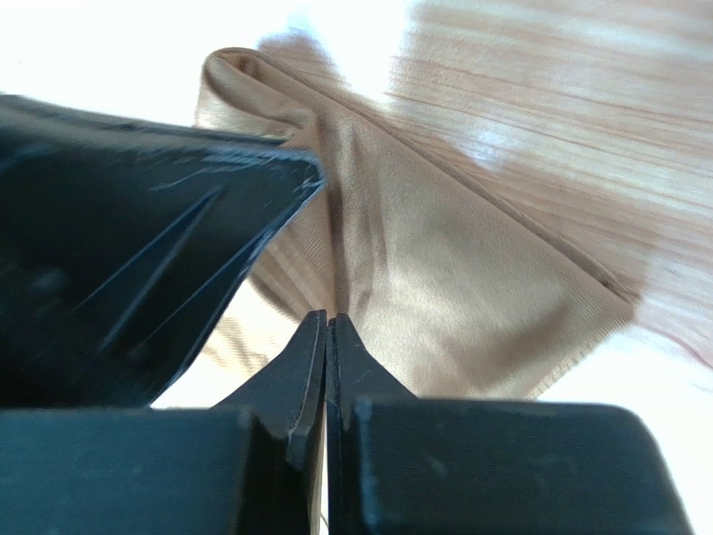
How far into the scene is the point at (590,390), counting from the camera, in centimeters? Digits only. 15.9
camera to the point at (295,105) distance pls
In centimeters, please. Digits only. 16.1
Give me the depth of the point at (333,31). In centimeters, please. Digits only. 14.7
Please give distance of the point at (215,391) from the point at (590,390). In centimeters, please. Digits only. 20.4
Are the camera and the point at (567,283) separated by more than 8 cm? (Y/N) Y
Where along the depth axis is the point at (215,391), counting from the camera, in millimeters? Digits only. 281
